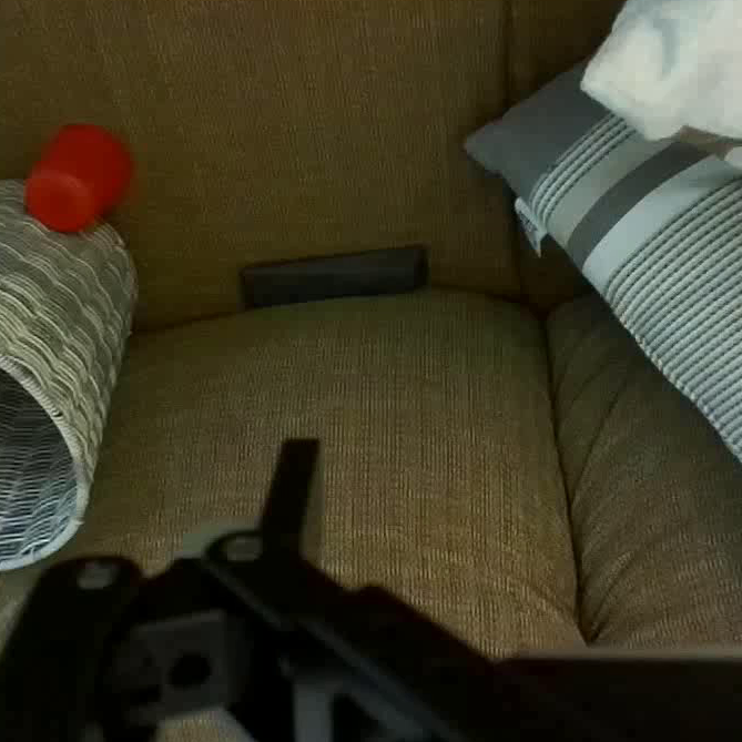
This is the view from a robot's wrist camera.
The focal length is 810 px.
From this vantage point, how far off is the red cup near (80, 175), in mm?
675 mm
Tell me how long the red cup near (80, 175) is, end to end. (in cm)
10.0 cm
